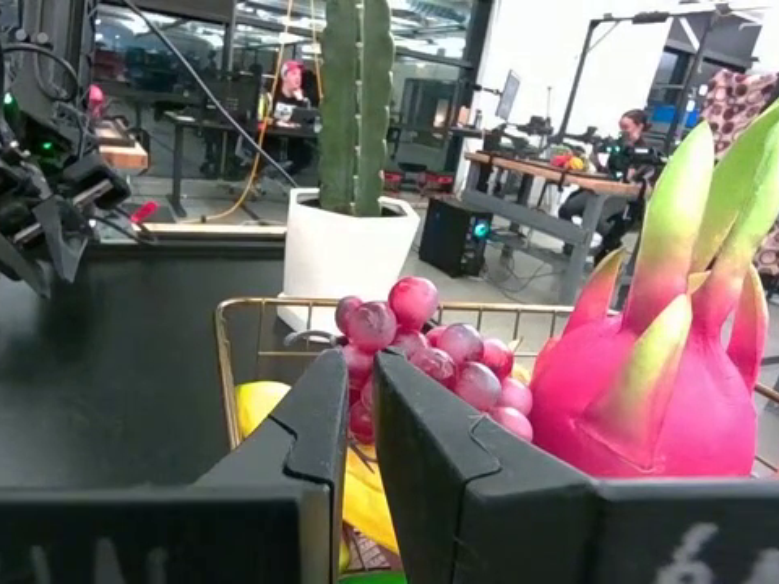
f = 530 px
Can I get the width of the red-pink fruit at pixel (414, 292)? roughly 1.9 centimetres
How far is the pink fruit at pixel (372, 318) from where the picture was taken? roughly 19.0 centimetres
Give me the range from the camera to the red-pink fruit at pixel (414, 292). roughly 19.4 centimetres
